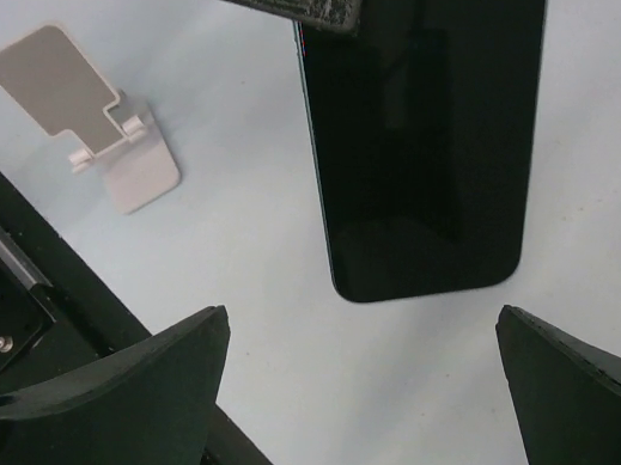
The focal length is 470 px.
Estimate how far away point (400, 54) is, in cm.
13.5
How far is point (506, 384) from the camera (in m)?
0.333
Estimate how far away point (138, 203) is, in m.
0.411
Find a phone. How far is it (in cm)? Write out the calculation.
Pixel: (422, 97)
Edge pixels: (312, 137), (533, 137)
Span in pixels = 533 - 312 = 221 px
Actual span ~ 7.0 cm
Distance from the camera = focal length * actual span / span in pixels = 470 * 7.0 / 221 = 14.9 cm
